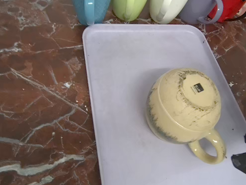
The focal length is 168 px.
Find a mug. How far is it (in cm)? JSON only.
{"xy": [182, 103], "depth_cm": 20.4}
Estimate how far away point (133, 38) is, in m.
0.348
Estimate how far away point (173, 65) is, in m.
0.341
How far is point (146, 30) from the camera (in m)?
0.363
